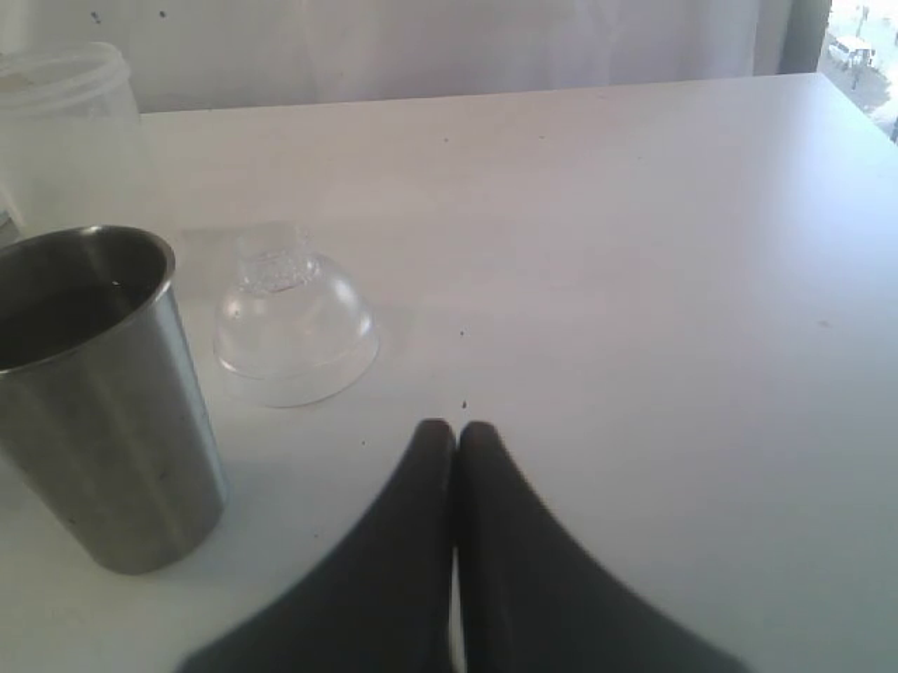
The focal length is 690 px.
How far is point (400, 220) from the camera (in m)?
0.531
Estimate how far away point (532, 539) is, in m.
0.081
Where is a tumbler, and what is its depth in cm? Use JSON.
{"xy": [98, 394], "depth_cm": 22.9}
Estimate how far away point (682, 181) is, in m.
0.544
